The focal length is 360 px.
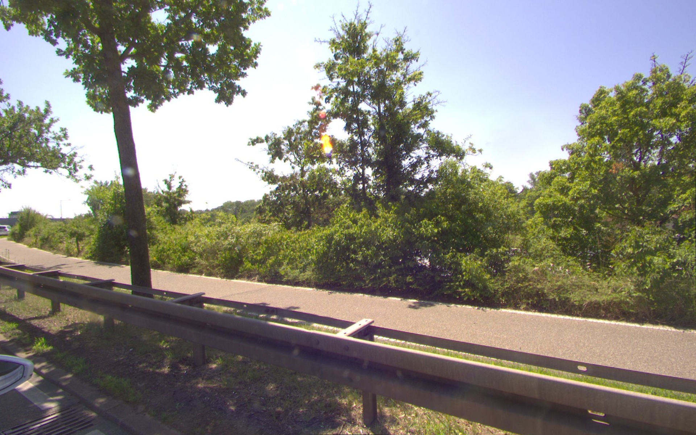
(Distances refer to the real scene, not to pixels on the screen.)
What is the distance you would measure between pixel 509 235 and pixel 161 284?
7.60 meters

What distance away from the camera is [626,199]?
6.29 metres

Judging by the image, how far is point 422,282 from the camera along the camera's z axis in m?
6.08

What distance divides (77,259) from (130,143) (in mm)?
11709

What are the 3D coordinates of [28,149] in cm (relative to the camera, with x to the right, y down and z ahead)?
(-1043, -235, 1162)

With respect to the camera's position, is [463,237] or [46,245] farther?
[46,245]

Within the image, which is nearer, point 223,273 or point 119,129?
point 119,129

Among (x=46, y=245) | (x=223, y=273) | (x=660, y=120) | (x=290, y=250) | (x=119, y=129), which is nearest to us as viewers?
(x=119, y=129)

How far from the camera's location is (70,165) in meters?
14.4

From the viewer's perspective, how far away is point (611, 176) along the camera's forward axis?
6169mm

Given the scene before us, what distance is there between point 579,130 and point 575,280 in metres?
5.25

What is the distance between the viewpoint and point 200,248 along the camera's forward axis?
10.0 metres

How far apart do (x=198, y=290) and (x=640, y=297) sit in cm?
751

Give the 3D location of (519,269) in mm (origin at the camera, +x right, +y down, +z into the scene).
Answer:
(2611, 658, 5425)

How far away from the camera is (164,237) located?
43.2 feet

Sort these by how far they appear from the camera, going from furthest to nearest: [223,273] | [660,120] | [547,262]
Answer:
[223,273]
[660,120]
[547,262]

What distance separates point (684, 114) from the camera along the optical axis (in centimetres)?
566

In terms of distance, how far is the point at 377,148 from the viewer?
942cm

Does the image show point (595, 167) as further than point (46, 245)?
No

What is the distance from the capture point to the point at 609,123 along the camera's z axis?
6.76 metres

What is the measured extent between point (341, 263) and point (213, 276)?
377cm

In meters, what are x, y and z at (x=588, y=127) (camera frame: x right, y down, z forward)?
(5.47, -2.12, 8.12)

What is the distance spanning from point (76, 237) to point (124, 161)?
18154 millimetres
